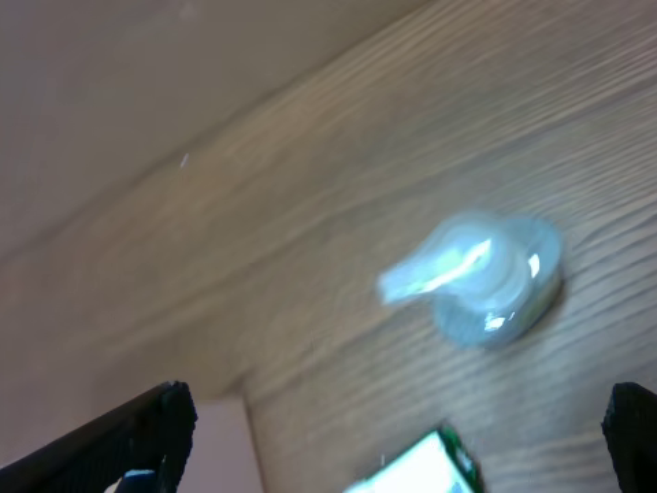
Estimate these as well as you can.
**Question:** how far the bottle from gripper fingers
**Answer:** 90 millimetres

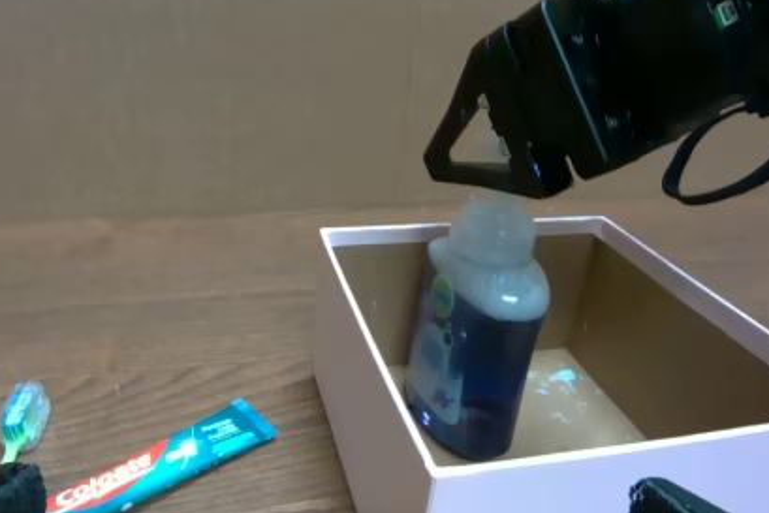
**Question:** how far the bottle from gripper fingers
**Answer:** 208 millimetres

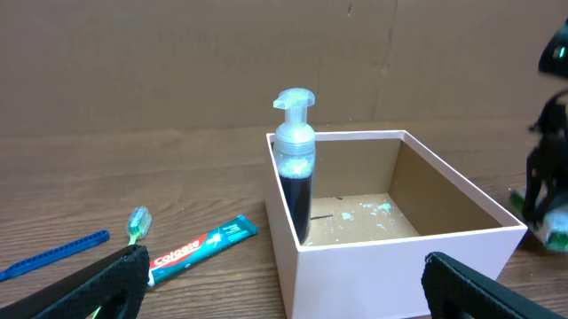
**Question:** how far the box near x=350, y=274 from gripper fingers
**Answer:** 136 millimetres

